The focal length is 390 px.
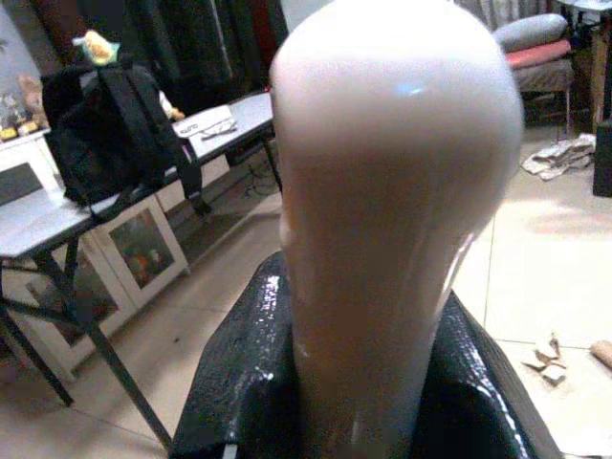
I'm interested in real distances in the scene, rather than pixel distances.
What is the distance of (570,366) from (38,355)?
149.7 cm

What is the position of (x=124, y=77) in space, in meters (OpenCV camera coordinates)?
(-0.372, -0.306, 0.783)

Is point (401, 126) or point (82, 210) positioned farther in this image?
point (82, 210)

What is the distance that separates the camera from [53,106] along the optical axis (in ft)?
2.665

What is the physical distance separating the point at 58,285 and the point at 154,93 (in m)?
0.444

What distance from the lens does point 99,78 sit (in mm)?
762

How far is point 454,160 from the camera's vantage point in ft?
0.188

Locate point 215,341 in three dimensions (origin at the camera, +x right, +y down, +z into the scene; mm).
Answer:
(-17, 21, 73)

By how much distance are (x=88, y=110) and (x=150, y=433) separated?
2.818ft

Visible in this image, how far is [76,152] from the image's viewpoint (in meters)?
0.818

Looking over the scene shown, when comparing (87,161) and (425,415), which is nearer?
(425,415)

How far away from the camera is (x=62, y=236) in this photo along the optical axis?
74.4 centimetres

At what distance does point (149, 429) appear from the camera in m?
1.092

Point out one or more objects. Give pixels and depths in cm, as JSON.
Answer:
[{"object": "pale broom handle", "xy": [392, 190], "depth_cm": 5.8}]

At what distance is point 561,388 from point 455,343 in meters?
1.023

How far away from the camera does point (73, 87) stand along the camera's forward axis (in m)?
0.791

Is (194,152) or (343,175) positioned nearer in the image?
(343,175)

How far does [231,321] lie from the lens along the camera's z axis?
72 mm
